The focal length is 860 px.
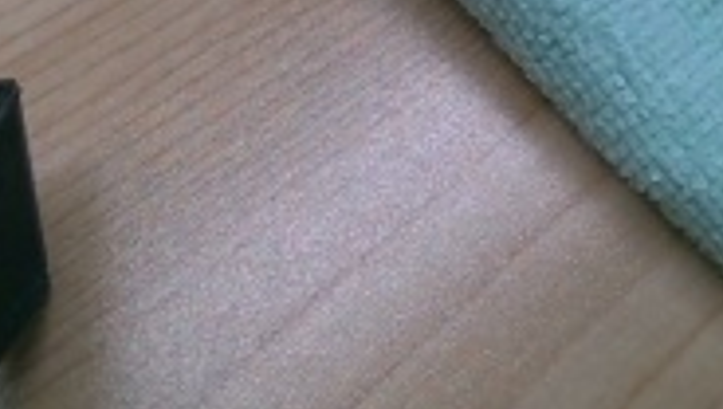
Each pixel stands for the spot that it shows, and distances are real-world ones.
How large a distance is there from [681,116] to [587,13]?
0.015m

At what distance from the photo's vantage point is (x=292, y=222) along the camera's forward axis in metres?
0.100

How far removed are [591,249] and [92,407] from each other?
58 millimetres

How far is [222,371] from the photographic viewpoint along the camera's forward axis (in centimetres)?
9.5

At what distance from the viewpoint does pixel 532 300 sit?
97 mm

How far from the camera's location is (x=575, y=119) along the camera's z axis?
9.7cm

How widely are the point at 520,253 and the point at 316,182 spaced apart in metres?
0.025

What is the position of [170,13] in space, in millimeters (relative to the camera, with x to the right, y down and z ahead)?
(-24, -25, 109)

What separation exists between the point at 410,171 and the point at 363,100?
0.011 m

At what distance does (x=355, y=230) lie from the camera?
10.0 centimetres

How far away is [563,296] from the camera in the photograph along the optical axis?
0.097 meters

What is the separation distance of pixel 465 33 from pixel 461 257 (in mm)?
29

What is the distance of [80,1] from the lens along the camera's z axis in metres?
0.110

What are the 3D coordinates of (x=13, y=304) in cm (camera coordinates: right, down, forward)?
(-3.3, 0.9, 8.4)

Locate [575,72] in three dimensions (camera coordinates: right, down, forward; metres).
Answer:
(0.023, -0.014, 0.091)

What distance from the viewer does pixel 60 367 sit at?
0.313 ft

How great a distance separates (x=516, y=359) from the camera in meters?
0.095

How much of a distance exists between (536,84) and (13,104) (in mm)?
59
